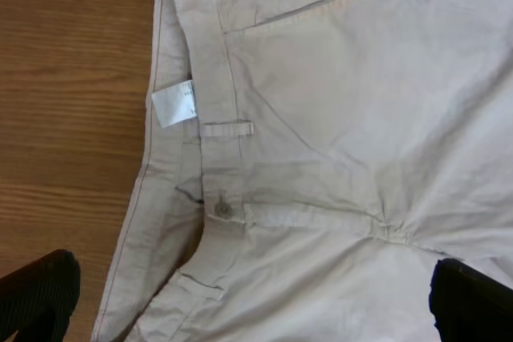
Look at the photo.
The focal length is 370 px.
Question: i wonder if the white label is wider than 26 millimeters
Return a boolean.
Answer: True

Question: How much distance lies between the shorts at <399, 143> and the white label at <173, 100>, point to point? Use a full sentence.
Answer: The straight-line distance between the shorts at <399, 143> and the white label at <173, 100> is 242 millimeters.

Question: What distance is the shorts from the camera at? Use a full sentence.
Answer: Seen from the camera, the shorts lie at a depth of 393 millimeters.

